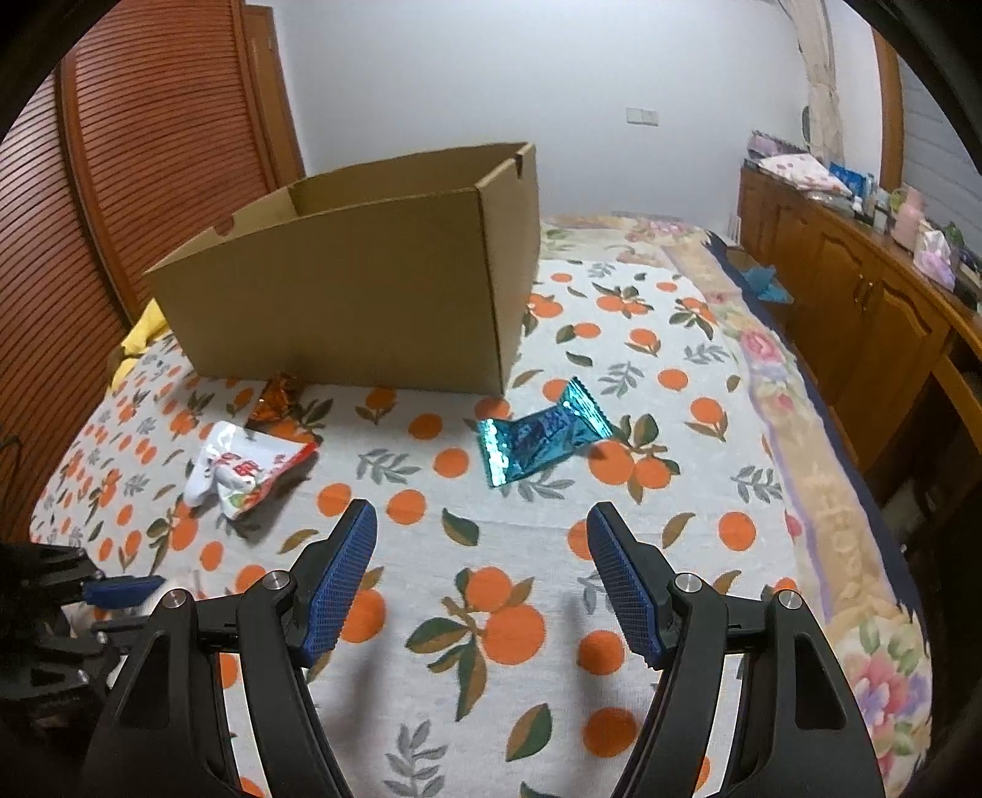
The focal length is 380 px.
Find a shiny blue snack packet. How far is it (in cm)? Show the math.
Location: (520, 447)
Edges: (483, 458), (598, 405)
Apparent span = √((598 - 483)² + (458 - 405)²) = 127 px
Real span ≈ 6.5 cm
Distance from the camera = focal length × real span / apparent span = 380 × 6.5 / 127 = 19.4 cm
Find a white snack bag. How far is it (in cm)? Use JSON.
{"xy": [240, 464], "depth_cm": 19.3}
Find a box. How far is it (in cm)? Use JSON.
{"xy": [393, 272], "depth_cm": 17.9}
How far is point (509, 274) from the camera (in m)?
0.212
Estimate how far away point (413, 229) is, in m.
0.159
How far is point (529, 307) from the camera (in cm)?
30.1
